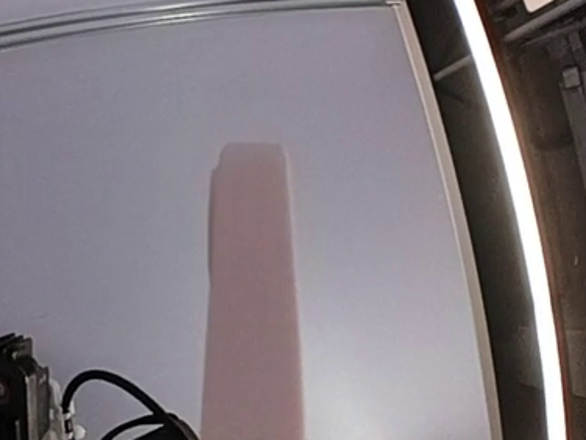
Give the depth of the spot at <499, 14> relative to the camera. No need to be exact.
About 2.38m
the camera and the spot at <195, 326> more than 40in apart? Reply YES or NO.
NO
